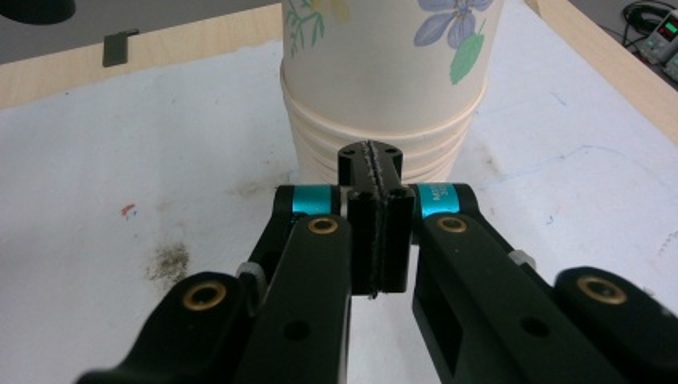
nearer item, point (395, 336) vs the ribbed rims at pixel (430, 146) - the ribbed rims at pixel (430, 146)
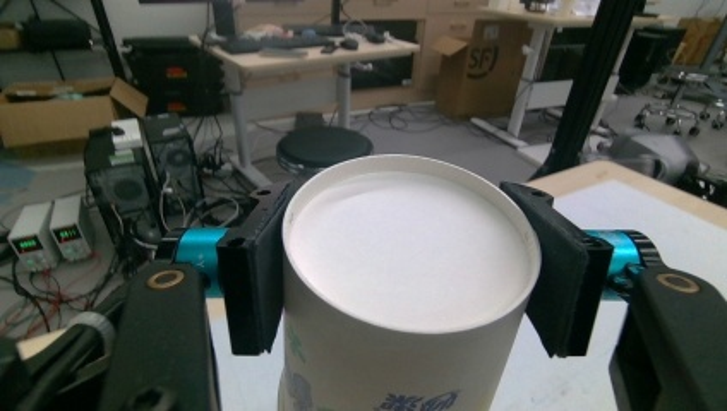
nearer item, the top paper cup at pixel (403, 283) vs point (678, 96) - the top paper cup at pixel (403, 283)
